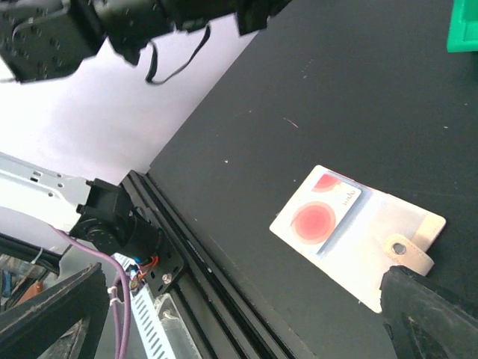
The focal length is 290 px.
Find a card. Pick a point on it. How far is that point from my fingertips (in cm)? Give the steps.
Where the fingertips would meet: at (244, 282), depth: about 9.6 cm
Card: at (306, 224), depth: about 33.8 cm
Forward = object depth - fingertip depth = 33.8 - 9.6 = 24.2 cm
Right of the fingertips: about 7.9 cm
Down from the fingertips: about 1.7 cm
Distance = sqrt(forward^2 + right^2 + down^2) = sqrt(24.2^2 + 7.9^2 + 1.7^2) = 25.5 cm
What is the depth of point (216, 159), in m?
0.538
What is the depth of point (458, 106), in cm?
30.7
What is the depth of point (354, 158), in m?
0.354
